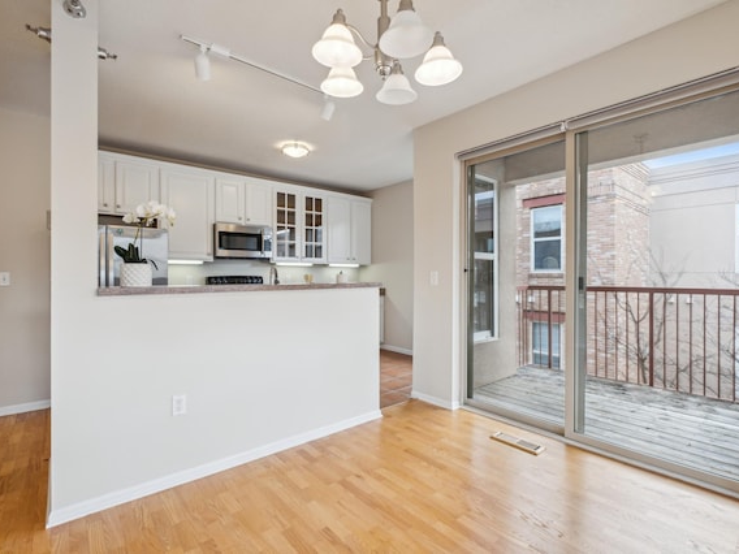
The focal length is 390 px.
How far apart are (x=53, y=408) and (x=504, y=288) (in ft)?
10.3

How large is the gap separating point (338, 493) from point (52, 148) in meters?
2.23

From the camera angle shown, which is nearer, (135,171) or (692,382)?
(692,382)

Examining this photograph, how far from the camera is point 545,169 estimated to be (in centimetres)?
299

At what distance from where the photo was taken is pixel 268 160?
188 inches

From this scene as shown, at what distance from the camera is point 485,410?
3286 millimetres

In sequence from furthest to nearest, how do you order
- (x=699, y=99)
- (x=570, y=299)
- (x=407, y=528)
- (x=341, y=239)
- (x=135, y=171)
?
(x=341, y=239) > (x=135, y=171) > (x=570, y=299) > (x=699, y=99) > (x=407, y=528)

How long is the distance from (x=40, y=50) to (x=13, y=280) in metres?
1.99

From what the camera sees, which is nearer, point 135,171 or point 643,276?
point 643,276

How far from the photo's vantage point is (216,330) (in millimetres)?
2319

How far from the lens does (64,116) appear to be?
1.85 meters

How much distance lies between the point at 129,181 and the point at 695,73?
4.73 metres

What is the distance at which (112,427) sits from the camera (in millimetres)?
1989

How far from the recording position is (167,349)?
214 centimetres

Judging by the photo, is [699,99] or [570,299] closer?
[699,99]

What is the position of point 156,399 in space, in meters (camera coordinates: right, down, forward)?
(-1.16, 0.67, 2.12)

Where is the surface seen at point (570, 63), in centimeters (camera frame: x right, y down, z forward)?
(133, -141, 256)

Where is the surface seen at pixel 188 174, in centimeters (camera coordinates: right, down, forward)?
(-210, -118, 449)

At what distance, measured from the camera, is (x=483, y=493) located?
2.07 metres

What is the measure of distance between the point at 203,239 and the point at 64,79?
2.83m

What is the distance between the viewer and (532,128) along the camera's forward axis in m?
2.82

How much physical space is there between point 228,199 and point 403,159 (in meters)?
2.21

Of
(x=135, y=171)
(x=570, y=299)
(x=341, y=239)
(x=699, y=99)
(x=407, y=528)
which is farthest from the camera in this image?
(x=341, y=239)
